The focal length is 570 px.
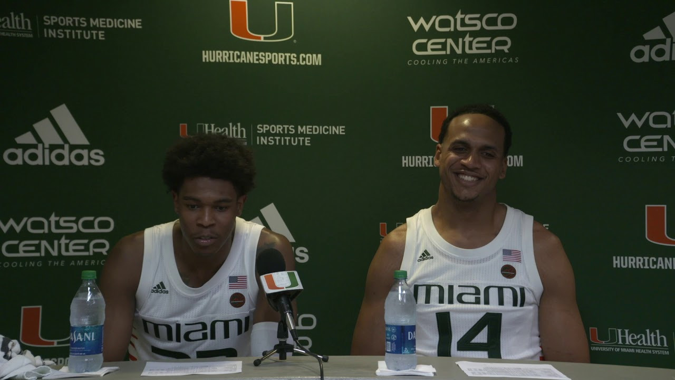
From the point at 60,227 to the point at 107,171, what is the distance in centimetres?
38

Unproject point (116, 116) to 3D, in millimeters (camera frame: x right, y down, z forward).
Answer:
(-1190, -394, 3084)

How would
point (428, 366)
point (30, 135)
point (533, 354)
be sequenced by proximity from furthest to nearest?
point (30, 135) → point (533, 354) → point (428, 366)

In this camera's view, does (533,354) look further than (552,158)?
No

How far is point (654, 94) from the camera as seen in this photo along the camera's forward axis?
3.10 m

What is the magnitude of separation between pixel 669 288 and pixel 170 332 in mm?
2572

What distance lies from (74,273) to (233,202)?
136 cm

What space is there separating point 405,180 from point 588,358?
137cm

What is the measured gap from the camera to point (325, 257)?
3.21 metres

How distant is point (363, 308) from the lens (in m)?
2.36

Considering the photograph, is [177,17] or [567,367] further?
[177,17]

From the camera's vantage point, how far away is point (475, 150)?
94.6 inches

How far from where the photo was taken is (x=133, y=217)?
10.2 ft

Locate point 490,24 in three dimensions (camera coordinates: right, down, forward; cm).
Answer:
(85, -92, 319)

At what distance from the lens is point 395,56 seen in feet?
10.5

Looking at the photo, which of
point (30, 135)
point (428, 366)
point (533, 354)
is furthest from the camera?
point (30, 135)

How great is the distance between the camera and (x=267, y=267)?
5.09 feet

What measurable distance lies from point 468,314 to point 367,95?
4.75ft

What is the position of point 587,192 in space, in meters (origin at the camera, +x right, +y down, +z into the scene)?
(1.37, 0.01, 3.13)

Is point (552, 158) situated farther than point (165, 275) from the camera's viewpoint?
Yes

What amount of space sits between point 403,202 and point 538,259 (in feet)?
3.39

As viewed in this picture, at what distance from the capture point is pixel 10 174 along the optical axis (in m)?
3.00

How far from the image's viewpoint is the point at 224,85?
317 cm
